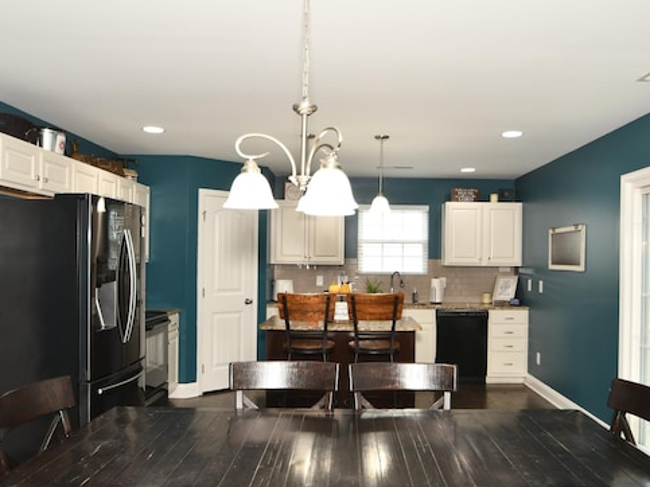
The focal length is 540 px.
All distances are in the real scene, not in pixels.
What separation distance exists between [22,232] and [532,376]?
5.15 metres

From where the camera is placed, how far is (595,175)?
4.44 m

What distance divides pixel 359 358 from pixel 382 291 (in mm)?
2771

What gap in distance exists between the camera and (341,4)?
7.03ft

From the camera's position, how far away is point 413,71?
2.88 m

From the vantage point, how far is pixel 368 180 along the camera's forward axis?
6.98 metres

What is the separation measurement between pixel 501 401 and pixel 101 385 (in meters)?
3.79

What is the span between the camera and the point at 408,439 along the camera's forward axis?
74.6 inches

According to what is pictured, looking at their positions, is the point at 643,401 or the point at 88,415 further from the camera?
the point at 88,415

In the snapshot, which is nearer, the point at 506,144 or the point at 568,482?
the point at 568,482

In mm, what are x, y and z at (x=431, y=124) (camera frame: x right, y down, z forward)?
(811, -903, 4050)

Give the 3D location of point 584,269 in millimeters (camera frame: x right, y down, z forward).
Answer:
(2299, 231, 4607)

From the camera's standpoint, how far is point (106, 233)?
3.34m

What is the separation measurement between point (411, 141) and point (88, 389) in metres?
3.15

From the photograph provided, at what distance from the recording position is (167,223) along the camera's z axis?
554 cm

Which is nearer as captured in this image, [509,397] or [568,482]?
[568,482]

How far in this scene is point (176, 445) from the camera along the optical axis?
1.87m

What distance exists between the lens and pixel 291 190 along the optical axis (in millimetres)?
6480

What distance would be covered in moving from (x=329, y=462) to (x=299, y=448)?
0.52 ft

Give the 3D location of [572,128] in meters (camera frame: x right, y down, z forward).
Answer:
(1.93, -0.89, 4.08)

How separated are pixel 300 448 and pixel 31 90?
113 inches

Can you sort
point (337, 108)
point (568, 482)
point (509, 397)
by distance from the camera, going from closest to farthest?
point (568, 482), point (337, 108), point (509, 397)

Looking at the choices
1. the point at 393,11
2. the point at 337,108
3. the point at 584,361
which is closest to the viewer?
the point at 393,11
